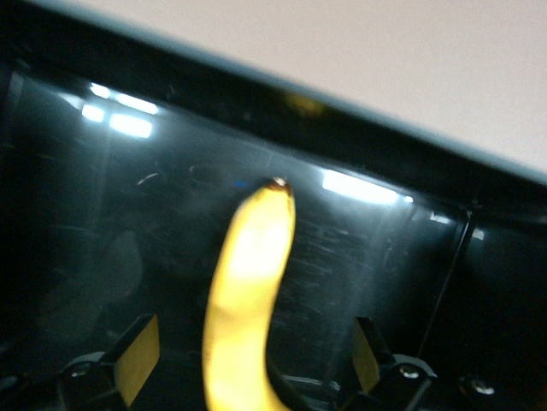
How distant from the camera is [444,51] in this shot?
0.211 m

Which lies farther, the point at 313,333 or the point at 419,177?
the point at 313,333

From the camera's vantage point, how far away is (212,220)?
0.210 m

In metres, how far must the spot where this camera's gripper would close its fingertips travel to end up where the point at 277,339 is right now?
0.064

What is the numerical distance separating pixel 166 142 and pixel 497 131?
0.709 ft

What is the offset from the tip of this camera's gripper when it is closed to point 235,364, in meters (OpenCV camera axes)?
(-0.012, 0.021, 0.013)

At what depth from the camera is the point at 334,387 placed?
0.231 m

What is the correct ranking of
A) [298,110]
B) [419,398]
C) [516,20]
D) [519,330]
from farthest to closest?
[516,20]
[519,330]
[298,110]
[419,398]

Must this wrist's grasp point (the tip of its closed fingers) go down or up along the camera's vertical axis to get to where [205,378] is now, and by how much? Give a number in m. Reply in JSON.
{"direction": "down", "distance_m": 0.030}

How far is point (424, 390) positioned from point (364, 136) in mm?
103

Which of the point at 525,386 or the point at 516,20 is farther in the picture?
the point at 516,20

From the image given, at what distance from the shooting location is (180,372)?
21.9 cm

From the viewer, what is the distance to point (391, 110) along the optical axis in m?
0.212

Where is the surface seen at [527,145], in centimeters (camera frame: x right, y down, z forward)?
(17.0, -4.3, 22.2)

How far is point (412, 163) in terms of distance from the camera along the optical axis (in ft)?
0.562

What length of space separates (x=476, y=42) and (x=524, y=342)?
184mm

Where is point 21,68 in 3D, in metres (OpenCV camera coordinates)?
(-0.148, -0.081, 0.191)

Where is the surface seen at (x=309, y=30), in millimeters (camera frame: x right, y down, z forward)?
(21, -111, 204)

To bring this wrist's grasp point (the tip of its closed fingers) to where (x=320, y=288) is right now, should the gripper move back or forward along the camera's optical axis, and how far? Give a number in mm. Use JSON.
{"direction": "forward", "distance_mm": 56}

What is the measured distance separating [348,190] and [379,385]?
0.135 metres

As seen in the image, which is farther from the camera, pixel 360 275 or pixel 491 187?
pixel 360 275

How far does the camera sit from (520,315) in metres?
0.188

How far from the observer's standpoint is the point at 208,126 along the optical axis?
0.204m

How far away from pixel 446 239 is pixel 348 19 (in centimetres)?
15.7

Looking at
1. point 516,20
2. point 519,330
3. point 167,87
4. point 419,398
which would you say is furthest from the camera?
point 516,20

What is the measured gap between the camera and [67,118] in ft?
0.649

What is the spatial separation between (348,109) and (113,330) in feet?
0.643
